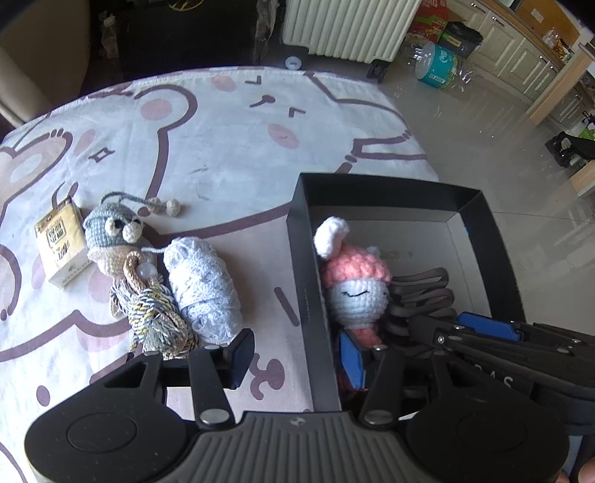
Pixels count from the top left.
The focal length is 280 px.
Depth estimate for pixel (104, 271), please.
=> It's roughly 19 cm from the lens.
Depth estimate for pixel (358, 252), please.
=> It's roughly 18 cm from the lens.
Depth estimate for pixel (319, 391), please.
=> It's roughly 18 cm from the lens.
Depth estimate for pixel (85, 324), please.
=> It's roughly 19 cm from the lens.
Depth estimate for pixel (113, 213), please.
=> It's roughly 17 cm from the lens.
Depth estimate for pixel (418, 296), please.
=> It's roughly 20 cm from the lens.
